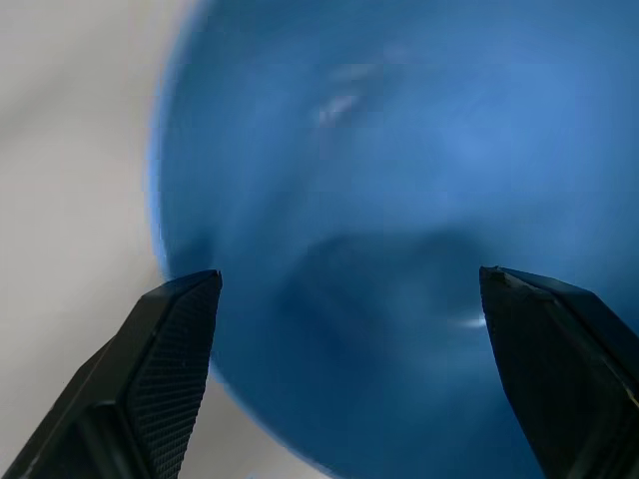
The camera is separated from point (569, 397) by 6.6 cm.
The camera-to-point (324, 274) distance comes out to 12.6 cm.
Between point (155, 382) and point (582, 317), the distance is 7.3 cm.
